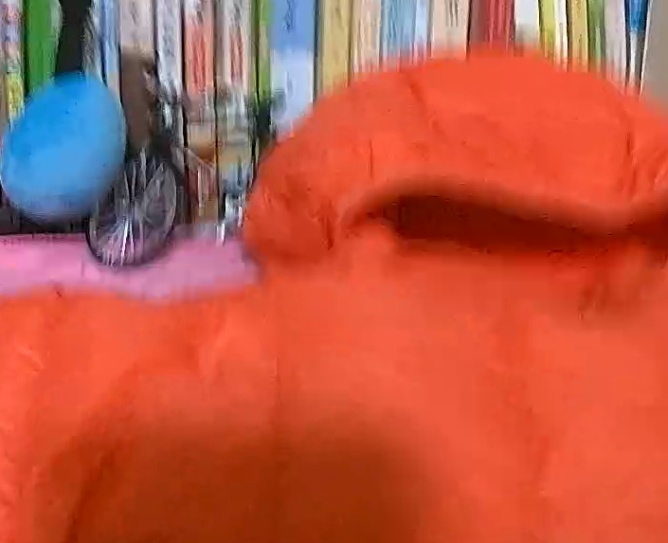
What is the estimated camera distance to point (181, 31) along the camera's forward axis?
0.38 metres

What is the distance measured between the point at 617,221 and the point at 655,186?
0.03 m

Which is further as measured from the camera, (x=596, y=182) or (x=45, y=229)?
(x=45, y=229)

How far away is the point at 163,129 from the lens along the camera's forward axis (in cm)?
37.9

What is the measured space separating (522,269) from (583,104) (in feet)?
0.33

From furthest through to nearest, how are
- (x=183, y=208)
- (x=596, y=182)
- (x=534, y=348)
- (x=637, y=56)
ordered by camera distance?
(x=637, y=56)
(x=183, y=208)
(x=596, y=182)
(x=534, y=348)

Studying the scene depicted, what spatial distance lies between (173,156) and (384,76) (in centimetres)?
11.8

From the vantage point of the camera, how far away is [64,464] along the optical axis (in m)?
0.15

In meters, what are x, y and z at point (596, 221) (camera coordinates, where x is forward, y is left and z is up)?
(0.291, -0.112, 0.024)

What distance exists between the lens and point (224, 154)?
1.319 feet

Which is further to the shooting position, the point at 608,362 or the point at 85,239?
the point at 85,239

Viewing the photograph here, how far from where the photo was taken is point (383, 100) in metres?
0.32

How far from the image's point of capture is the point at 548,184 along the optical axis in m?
0.29

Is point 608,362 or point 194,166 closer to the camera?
point 608,362

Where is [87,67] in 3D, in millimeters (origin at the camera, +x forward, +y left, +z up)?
(355, 129, 113)

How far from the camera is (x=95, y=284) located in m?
0.34

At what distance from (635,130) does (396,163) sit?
0.14 meters

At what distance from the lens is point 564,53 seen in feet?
1.45

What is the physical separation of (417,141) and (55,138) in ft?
0.57

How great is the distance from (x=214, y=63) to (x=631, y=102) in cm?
22.6

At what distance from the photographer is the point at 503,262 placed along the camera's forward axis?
30.2cm

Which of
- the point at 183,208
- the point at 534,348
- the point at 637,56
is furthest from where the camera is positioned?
the point at 637,56

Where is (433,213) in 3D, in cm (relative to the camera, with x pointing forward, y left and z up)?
(29.5, -4.1, 2.5)
